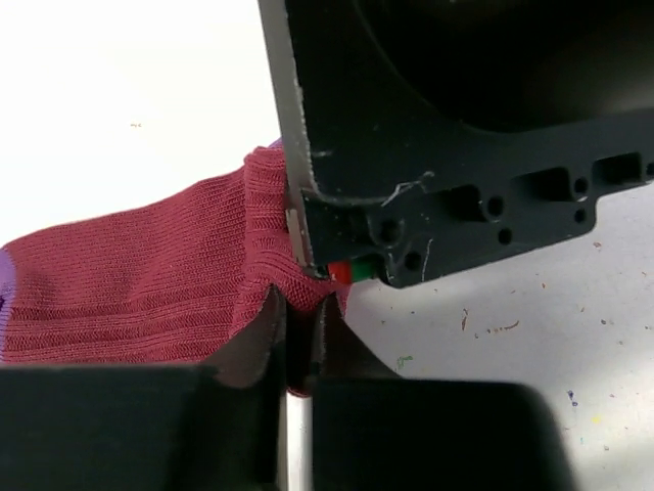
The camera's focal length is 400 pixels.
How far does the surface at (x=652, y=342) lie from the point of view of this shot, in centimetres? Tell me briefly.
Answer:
Looking through the camera, the surface at (x=652, y=342) is about 16.0 cm away.
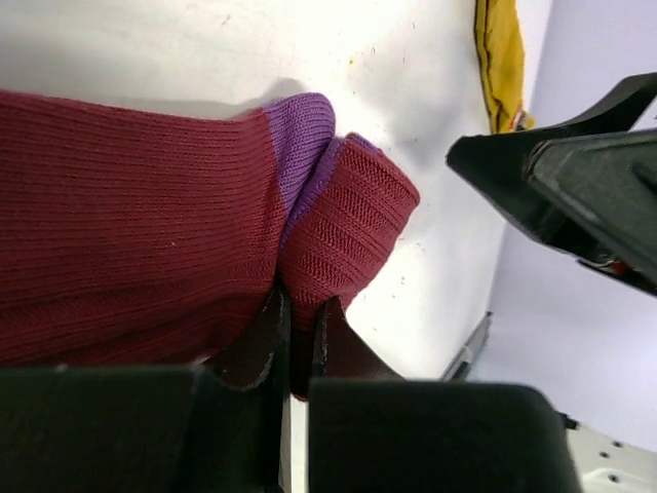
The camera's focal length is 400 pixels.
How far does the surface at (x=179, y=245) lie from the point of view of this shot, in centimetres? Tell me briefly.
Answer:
Looking through the camera, the surface at (x=179, y=245) is about 10.8 cm away.
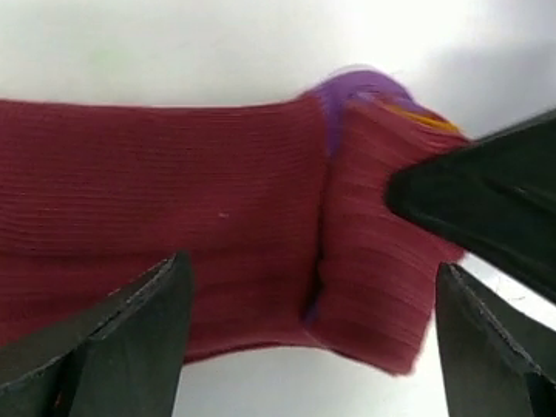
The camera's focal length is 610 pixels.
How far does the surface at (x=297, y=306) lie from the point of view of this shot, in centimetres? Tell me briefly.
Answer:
Looking through the camera, the surface at (x=297, y=306) is about 21.0 cm away.
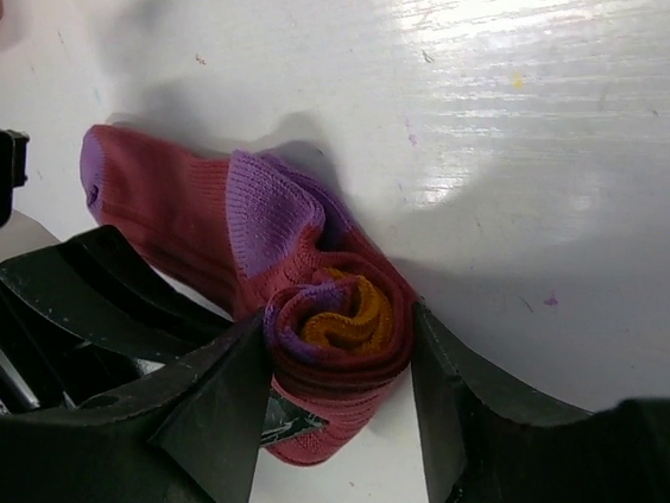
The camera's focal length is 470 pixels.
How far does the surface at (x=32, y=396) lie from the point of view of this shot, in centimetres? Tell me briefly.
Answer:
Looking through the camera, the surface at (x=32, y=396) is about 16.2 cm away.
